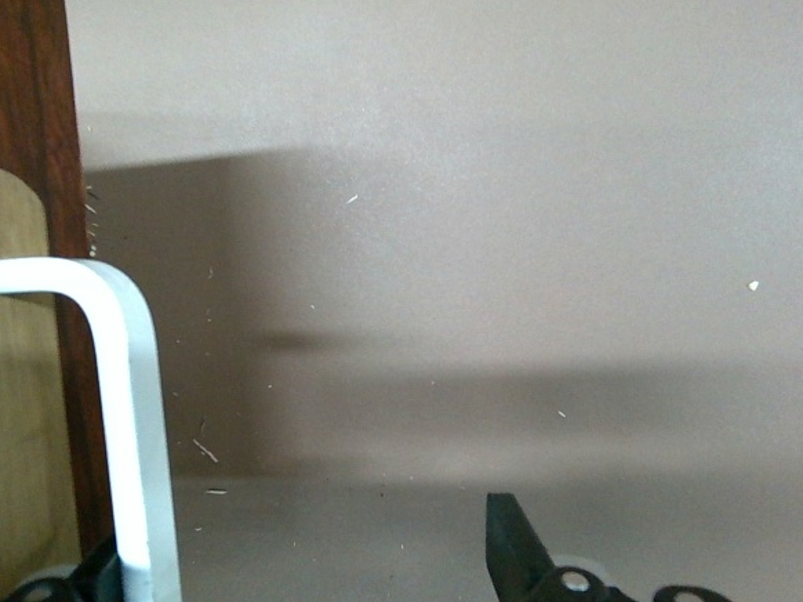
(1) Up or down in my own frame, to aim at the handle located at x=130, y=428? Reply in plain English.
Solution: In my own camera frame, to point at the handle located at x=130, y=428 I have to go up.
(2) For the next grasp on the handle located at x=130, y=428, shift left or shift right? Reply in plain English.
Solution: The handle located at x=130, y=428 lies to the gripper's left.
